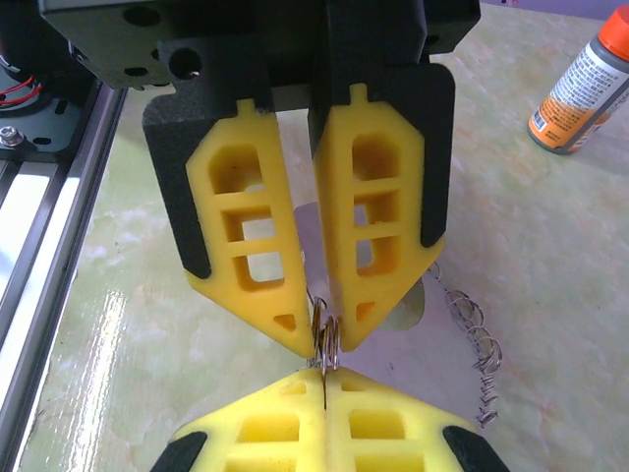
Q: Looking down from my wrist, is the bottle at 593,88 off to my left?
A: Nope
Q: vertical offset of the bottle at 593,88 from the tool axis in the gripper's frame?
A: 5.3 cm up
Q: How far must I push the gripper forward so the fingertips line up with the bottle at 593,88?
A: 25.4 cm
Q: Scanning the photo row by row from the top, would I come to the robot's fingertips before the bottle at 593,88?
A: Nope
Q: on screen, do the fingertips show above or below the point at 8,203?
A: Below
